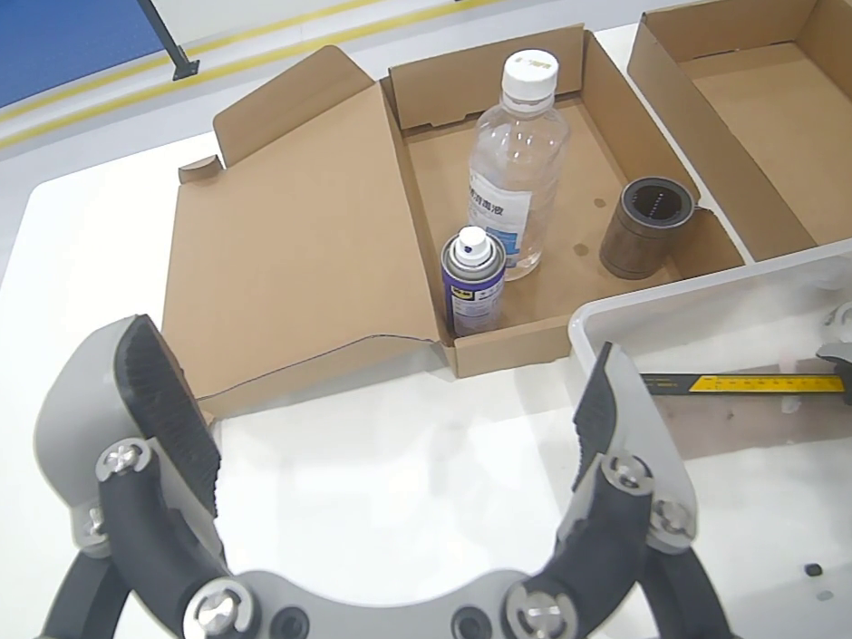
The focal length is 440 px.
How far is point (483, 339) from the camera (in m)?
0.298
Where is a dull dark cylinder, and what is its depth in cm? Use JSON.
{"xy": [656, 208], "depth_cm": 33.3}
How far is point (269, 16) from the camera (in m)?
2.167
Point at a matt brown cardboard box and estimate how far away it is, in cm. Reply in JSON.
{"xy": [302, 274], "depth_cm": 38.3}
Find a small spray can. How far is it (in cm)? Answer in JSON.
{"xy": [471, 257], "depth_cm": 28.2}
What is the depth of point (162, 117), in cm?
211.4
